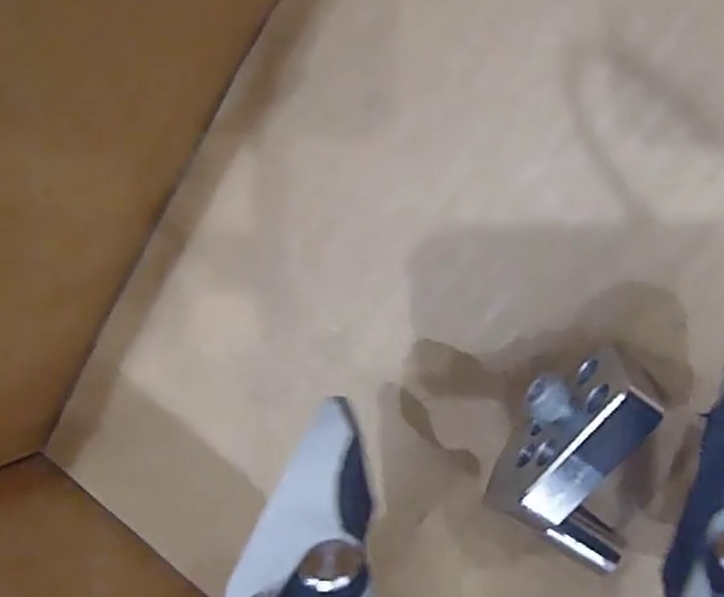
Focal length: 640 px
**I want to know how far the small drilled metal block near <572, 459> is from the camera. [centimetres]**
Roughly 11.0 centimetres from the viewpoint.

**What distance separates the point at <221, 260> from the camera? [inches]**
The camera is 6.5 inches from the point at <221, 260>.

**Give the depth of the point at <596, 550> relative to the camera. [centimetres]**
About 12.6 centimetres from the camera.

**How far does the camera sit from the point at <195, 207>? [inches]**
It's 6.5 inches away.

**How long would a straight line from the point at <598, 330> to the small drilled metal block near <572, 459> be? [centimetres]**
That's roughly 3.1 centimetres.

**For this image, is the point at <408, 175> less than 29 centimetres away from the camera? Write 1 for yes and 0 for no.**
1

